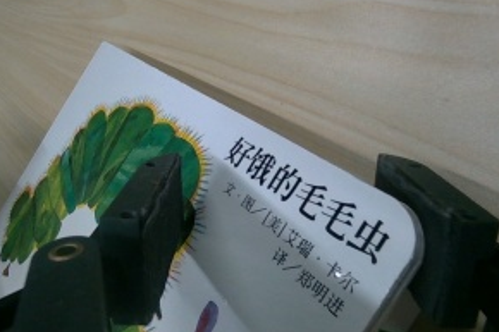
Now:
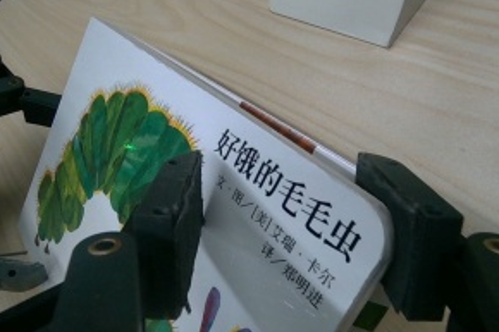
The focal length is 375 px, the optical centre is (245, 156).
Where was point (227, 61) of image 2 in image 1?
[171, 39]
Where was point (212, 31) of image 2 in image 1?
[153, 8]
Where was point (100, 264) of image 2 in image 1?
on the gripper
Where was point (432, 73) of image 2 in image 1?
[400, 8]
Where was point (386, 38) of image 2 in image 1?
out of view
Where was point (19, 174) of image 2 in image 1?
out of view
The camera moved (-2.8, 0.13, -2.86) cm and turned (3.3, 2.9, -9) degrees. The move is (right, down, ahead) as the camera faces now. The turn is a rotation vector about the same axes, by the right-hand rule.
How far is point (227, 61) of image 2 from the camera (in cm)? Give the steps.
Match in image 1: (171, 39)
Lens distortion: small
Without the rotation = (171, 39) rotated by (-3.3, -2.9, 9) degrees = (170, 50)
Parallax in x = 170 - 227 = -57 px
Pixels from centre = 170 - 245 = -75 px
Depth = (focal length * move right - pixels from centre * move ahead) / parallax = (375 * (-2.8) - (-75) * (-2.86)) / (-57) = (-1050 - 214.5) / (-57) = -1264.5 / (-57) = 22.2 cm
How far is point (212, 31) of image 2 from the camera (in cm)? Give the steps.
Match in image 1: (153, 8)
Lens distortion: small
Without the rotation = (153, 8) rotated by (-3.3, -2.9, 9) degrees = (157, 17)
Parallax in x = 157 - 212 = -55 px
Pixels from centre = 157 - 245 = -88 px
Depth = (focal length * move right - pixels from centre * move ahead) / parallax = (375 * (-2.8) - (-88) * (-2.86)) / (-55) = (-1050 - 251.68) / (-55) = -1301.68 / (-55) = 23.7 cm
